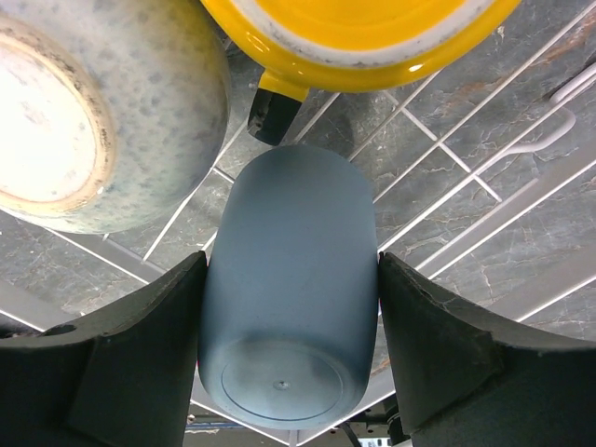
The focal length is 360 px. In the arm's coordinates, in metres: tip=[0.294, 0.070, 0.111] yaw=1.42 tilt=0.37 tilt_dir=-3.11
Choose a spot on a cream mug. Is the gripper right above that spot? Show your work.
Cream mug: pixel (103, 121)
Spot straight below the gripper: (293, 265)
Gap right in the image ~ -0.046 m
Gap up in the image ~ 0.065 m
Image right, in the arm's axes = (cos(yaw), sin(yaw)) = (cos(1.42), sin(1.42)) = (0.150, 0.989)
Image up, in the arm's axes = (-sin(yaw), cos(yaw)) = (-0.989, 0.150)
Move = gap right * image right + gap up * image up = -0.046 * (0.150, 0.989) + 0.065 * (-0.989, 0.150) = (-0.071, -0.036) m
New position = tip + move = (0.294, 0.070) + (-0.071, -0.036) = (0.223, 0.034) m
Length of the move = sqrt((-0.071)**2 + (-0.036)**2) = 0.080 m
Lined up (within 0.02 m)? 0.080 >= 0.02, so no
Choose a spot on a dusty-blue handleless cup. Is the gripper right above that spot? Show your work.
Dusty-blue handleless cup: pixel (289, 280)
Spot straight below the gripper: (293, 265)
Gap right in the image ~ 0.001 m
Gap up in the image ~ 0.018 m, ignoring height (the point only appears below the landing spot because of the viewpoint)
Image right, in the arm's axes = (cos(yaw), sin(yaw)) = (cos(1.42), sin(1.42)) = (0.150, 0.989)
Image up, in the arm's axes = (-sin(yaw), cos(yaw)) = (-0.989, 0.150)
Move = gap right * image right + gap up * image up = 0.001 * (0.150, 0.989) + 0.018 * (-0.989, 0.150) = (-0.018, 0.004) m
New position = tip + move = (0.294, 0.070) + (-0.018, 0.004) = (0.276, 0.074) m
Length of the move = sqrt((-0.018)**2 + 0.004**2) = 0.018 m
Lined up (within 0.02 m)? 0.018 < 0.02, so yes
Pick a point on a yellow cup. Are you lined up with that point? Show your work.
Yellow cup: pixel (355, 37)
Spot straight below the gripper: (293, 265)
Gap right in the image ~ 0.016 m
Gap up in the image ~ 0.085 m
Image right, in the arm's axes = (cos(yaw), sin(yaw)) = (cos(1.42), sin(1.42)) = (0.150, 0.989)
Image up, in the arm's axes = (-sin(yaw), cos(yaw)) = (-0.989, 0.150)
Move = gap right * image right + gap up * image up = 0.016 * (0.150, 0.989) + 0.085 * (-0.989, 0.150) = (-0.082, 0.029) m
New position = tip + move = (0.294, 0.070) + (-0.082, 0.029) = (0.212, 0.099) m
Length of the move = sqrt((-0.082)**2 + 0.029**2) = 0.087 m
Lined up (within 0.02 m)? 0.087 >= 0.02, so no
